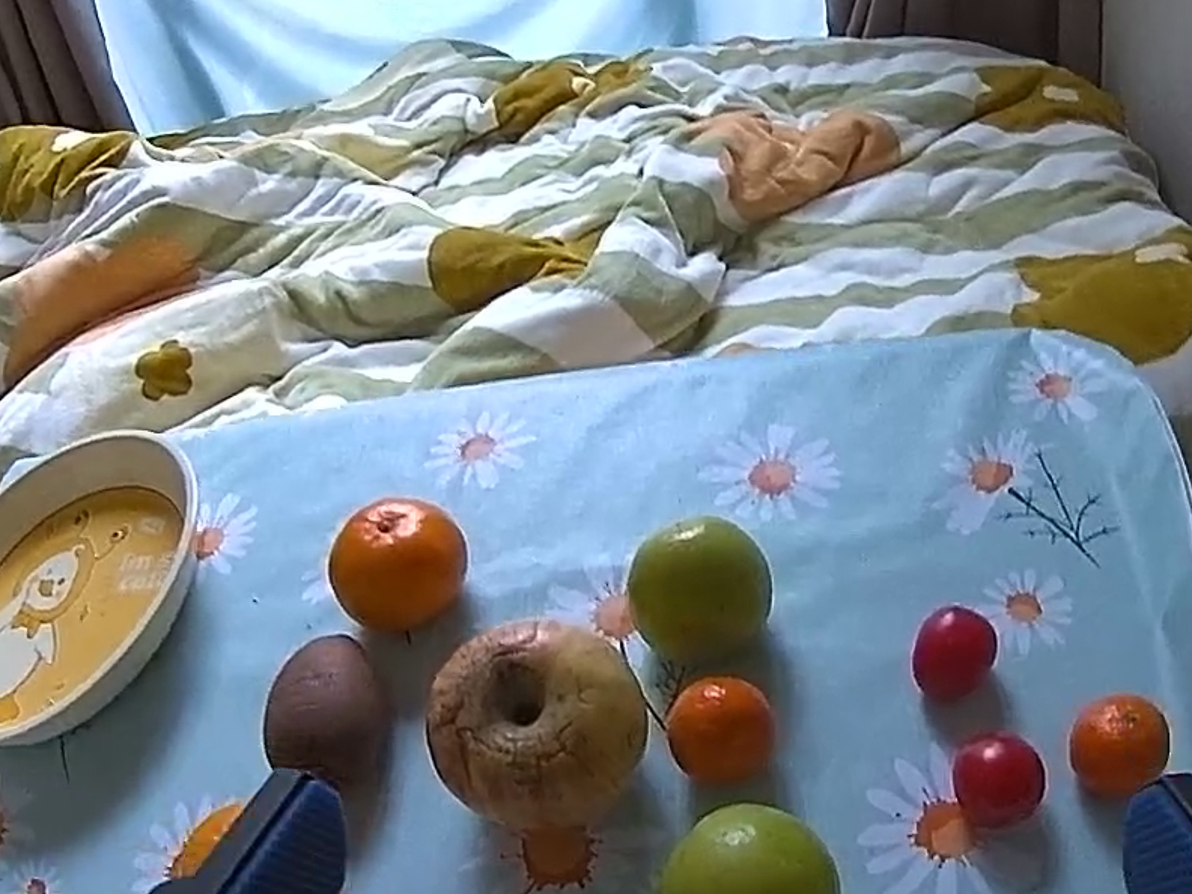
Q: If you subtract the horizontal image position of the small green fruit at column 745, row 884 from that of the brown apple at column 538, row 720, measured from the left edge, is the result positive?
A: no
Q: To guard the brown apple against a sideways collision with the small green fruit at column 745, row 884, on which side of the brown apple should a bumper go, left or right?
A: right
